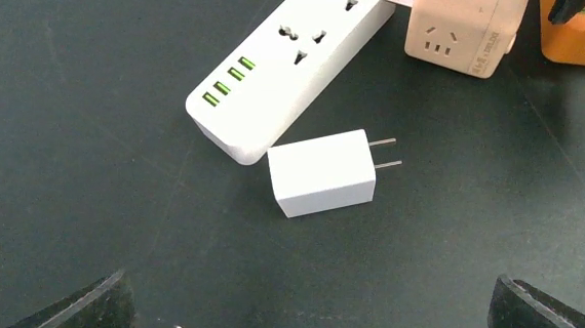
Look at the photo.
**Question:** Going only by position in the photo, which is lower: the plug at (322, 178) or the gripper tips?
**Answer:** The gripper tips.

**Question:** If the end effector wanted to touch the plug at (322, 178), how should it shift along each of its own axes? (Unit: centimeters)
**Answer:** 0.3 centimeters to the right, 2.1 centimeters down, 10.2 centimeters forward.

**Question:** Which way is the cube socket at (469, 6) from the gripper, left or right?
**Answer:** Right.

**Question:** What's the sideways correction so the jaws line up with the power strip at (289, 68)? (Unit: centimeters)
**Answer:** 1.6 centimeters to the left.

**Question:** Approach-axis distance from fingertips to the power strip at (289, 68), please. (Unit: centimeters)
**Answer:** Approx. 17.0 centimeters.

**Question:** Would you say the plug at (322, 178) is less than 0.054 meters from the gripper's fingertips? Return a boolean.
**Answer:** False

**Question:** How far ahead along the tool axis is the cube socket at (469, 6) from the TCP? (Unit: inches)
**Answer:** Approx. 6.2 inches.

